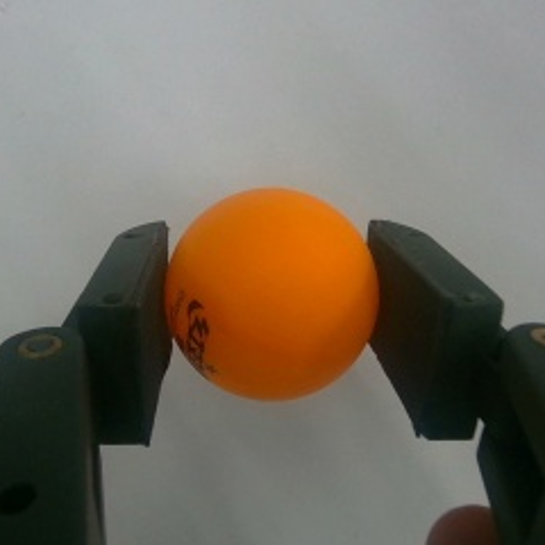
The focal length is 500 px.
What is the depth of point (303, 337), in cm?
7.9
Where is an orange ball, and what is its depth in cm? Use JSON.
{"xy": [271, 278], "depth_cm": 8.0}
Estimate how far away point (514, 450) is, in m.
0.066
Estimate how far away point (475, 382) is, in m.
0.077
